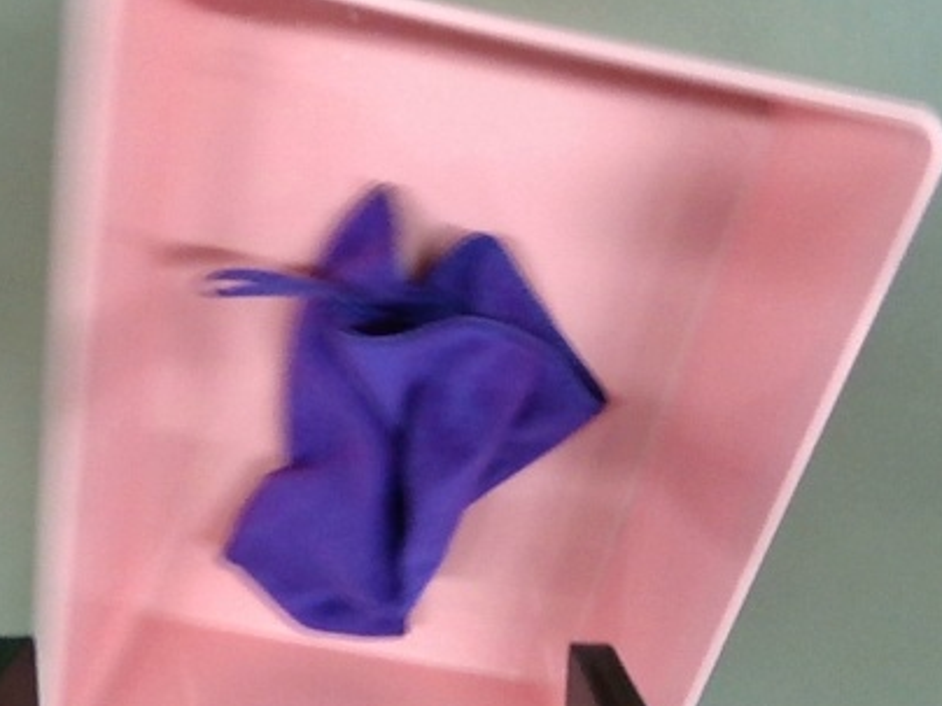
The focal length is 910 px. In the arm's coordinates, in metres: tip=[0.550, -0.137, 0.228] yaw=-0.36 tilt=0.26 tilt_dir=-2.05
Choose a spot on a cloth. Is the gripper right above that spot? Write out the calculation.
Cloth: at (437, 383)
Going straight down, the gripper lands at: (354, 302)
Error right in the image ≈ 0.032 m
Error up in the image ≈ -0.031 m
Image right, in the arm's axes = (cos(yaw), sin(yaw)) = (cos(-0.36), sin(-0.36)) = (0.936, -0.352)
Image up, in the arm's axes = (-sin(yaw), cos(yaw)) = (0.352, 0.936)
Move = error right × image right + error up × image up = 0.032 × (0.936, -0.352) + (-0.031) × (0.352, 0.936) = (0.019, -0.040) m
Target = tip + move = (0.550, -0.137) + (0.019, -0.040) = (0.569, -0.177) m
Length of the move = √(0.019² + (-0.040)²) = 0.044 m
Lined up (within 0.02 m)? 0.044 ≥ 0.02, so no
